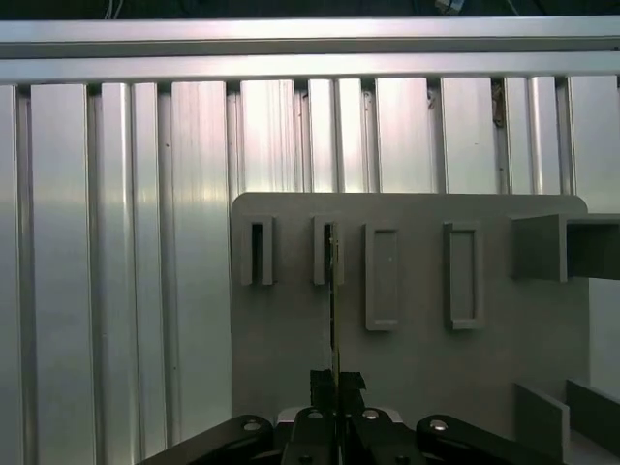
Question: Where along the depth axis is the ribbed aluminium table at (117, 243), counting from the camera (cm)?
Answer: 21.9

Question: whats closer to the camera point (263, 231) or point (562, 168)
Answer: point (263, 231)

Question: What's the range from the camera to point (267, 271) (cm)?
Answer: 19.3

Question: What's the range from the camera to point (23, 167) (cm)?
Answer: 21.9

